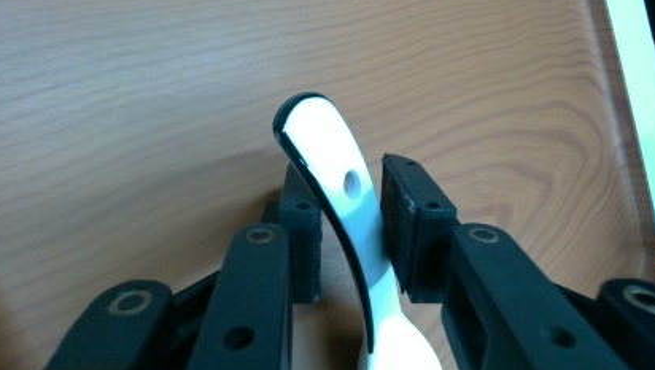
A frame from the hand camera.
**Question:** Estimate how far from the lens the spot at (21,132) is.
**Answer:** I'd estimate 8.0 centimetres.

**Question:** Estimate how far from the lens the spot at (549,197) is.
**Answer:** I'd estimate 20.9 centimetres.

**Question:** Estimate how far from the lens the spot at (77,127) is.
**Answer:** I'd estimate 8.6 centimetres.

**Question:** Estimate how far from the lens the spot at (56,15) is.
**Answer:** I'd estimate 8.5 centimetres.

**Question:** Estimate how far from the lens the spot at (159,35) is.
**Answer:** I'd estimate 9.7 centimetres.

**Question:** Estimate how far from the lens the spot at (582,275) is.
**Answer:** I'd estimate 22.7 centimetres.

